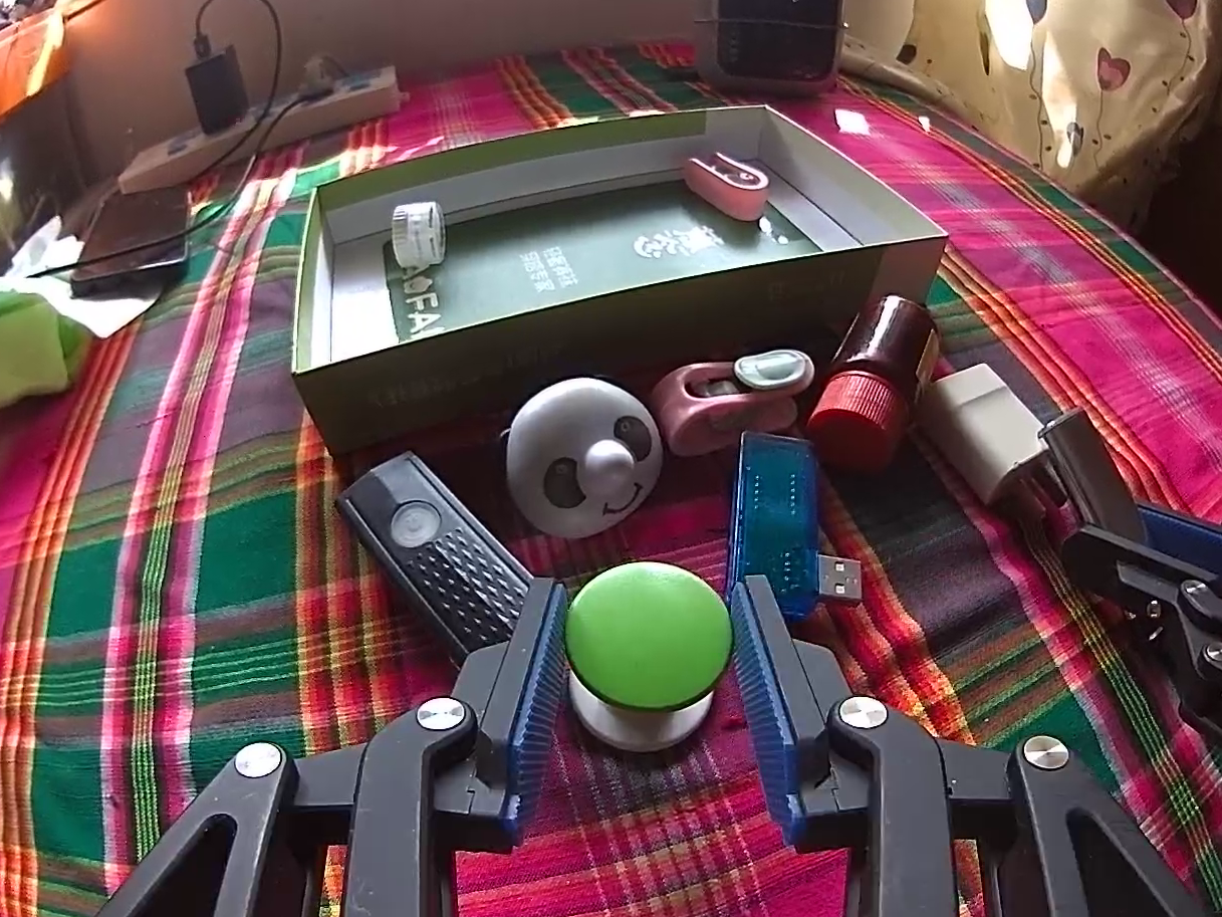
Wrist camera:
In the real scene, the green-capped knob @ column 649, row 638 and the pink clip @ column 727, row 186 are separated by 227 mm, point to point.
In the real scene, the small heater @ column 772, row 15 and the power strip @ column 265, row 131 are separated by 403 mm, point to point.
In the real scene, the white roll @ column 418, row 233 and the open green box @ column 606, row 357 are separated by 110 mm, point to point.
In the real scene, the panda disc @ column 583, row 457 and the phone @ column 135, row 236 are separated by 335 mm, point to point.
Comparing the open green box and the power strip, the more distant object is the power strip.
